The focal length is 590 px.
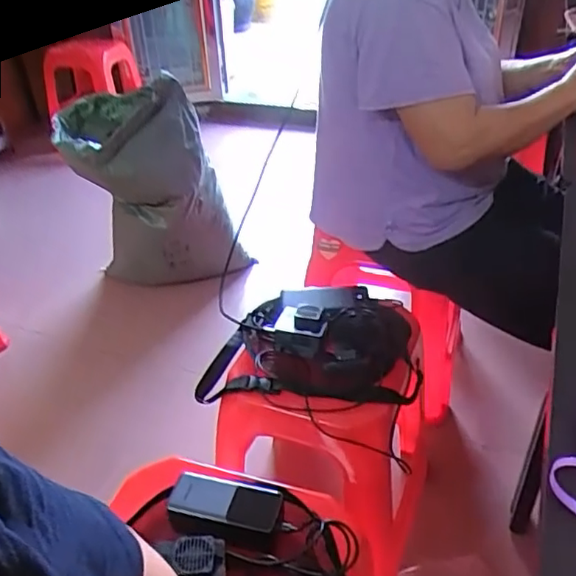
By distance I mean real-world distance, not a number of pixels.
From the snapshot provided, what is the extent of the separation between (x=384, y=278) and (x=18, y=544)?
143.1cm

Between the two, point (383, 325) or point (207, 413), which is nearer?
point (383, 325)

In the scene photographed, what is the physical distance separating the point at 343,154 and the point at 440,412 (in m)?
0.688

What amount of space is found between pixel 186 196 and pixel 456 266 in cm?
89.6

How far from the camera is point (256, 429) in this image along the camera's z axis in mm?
918

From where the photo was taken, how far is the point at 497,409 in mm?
1656

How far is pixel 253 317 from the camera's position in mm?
1022

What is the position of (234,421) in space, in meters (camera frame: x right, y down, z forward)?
(-0.083, 0.208, 0.919)

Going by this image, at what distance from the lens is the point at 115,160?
1.667 metres

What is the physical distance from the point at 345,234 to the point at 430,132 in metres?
0.330

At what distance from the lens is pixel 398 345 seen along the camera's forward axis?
3.052 ft

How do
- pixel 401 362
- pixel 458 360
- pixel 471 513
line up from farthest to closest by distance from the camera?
pixel 458 360 → pixel 471 513 → pixel 401 362

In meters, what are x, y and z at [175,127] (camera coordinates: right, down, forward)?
(-0.331, -0.472, 1.742)

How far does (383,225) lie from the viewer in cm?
115.4

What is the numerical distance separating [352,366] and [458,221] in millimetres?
403

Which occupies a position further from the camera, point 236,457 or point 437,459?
point 437,459

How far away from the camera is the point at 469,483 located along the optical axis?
1.346 metres

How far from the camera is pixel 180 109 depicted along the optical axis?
1750mm

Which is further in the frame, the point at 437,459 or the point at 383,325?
the point at 437,459

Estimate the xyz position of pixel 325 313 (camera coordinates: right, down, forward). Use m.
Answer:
(0.065, 0.044, 1.012)

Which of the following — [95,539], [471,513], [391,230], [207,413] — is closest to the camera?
[95,539]

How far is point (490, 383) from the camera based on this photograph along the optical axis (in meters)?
1.668

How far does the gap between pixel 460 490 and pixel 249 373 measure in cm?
70.8
